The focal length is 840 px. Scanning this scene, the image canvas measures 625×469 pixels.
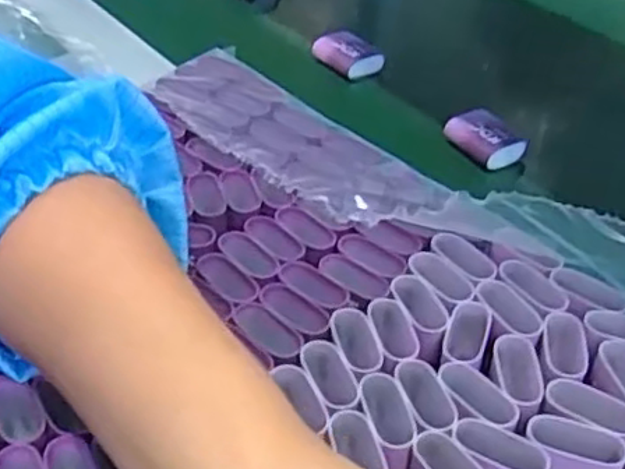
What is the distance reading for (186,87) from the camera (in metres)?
0.478

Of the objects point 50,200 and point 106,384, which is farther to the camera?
point 50,200

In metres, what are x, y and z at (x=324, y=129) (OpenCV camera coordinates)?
(0.006, -0.056, 0.448)

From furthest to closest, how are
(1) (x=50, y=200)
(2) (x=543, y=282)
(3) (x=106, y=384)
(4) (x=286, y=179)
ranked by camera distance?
(4) (x=286, y=179) → (2) (x=543, y=282) → (1) (x=50, y=200) → (3) (x=106, y=384)

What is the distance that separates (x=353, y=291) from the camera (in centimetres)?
35.7

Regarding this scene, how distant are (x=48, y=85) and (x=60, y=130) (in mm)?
25

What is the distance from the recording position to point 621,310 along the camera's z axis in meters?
0.349

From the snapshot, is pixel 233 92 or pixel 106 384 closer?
pixel 106 384

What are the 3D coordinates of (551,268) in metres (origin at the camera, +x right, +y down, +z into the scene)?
(0.104, 0.015, 0.366)

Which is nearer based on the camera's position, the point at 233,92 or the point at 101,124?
the point at 101,124

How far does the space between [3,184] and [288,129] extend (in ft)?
0.634

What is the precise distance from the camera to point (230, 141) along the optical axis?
440mm

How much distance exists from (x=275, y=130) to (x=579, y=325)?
0.189 metres

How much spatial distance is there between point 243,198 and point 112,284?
0.161 m

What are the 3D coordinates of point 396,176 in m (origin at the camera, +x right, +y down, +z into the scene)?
(0.041, -0.028, 0.411)

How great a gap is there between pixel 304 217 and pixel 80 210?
0.134m

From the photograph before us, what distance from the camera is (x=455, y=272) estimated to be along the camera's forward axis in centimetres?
36.6

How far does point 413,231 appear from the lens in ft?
1.254

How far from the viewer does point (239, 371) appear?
217mm

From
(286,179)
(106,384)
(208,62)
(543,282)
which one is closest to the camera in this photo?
(106,384)

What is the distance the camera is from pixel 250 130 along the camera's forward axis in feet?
1.473

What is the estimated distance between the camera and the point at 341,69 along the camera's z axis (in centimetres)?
59.4

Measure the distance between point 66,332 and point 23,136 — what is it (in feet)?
0.247
